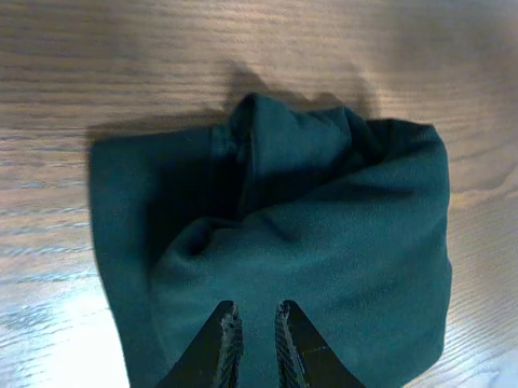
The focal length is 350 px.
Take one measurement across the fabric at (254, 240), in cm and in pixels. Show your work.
Actual size: about 20.3 cm
Opposite edges: (94, 242), (445, 239)
Apparent size = sqrt((445 - 94)^2 + (242 - 239)^2) = 351 px
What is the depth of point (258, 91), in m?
0.232
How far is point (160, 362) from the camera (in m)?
0.188
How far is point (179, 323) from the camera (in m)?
0.159
